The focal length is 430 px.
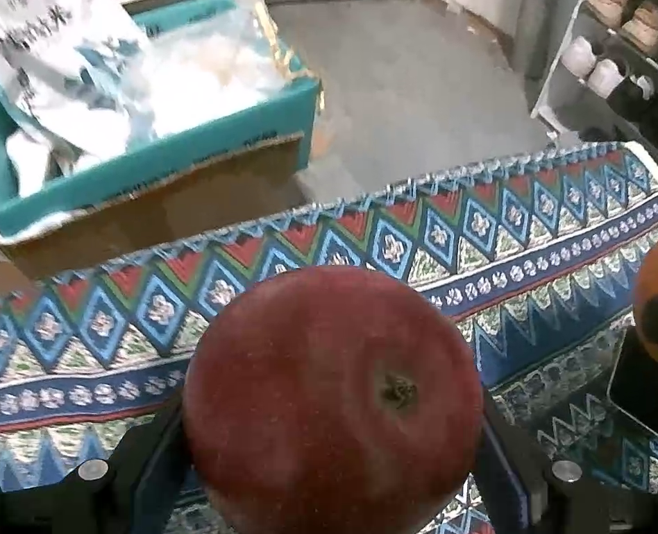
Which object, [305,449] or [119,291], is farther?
[119,291]

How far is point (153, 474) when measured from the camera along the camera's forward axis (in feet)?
0.237

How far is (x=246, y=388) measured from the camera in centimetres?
7.3

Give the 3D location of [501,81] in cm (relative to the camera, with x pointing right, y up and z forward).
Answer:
(53.8, 58.1, 116.5)

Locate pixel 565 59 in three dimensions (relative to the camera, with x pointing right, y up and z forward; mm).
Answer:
(595, 526, 861)

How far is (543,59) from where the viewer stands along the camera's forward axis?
1.122 meters

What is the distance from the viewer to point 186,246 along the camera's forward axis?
24.5 cm

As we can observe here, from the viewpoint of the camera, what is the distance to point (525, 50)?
1.147 metres

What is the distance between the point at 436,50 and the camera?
1221 millimetres

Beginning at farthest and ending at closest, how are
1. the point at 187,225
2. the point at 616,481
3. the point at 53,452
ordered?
the point at 187,225 → the point at 616,481 → the point at 53,452

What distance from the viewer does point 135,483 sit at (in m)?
0.067

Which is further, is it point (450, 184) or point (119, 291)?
point (450, 184)

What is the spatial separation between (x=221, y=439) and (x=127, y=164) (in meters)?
0.332

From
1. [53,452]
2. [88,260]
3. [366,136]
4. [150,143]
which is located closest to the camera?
[53,452]

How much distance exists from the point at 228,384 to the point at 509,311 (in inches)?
9.44

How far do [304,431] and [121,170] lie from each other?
34.4 centimetres

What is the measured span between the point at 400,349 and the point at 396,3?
68.40 inches

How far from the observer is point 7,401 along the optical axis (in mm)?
170

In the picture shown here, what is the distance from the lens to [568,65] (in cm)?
86.3

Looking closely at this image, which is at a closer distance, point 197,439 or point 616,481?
point 197,439

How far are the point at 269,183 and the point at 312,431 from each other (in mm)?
426

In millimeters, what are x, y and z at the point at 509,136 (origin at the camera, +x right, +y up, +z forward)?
(467, 339, 996)

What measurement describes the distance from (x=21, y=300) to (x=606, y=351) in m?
0.391
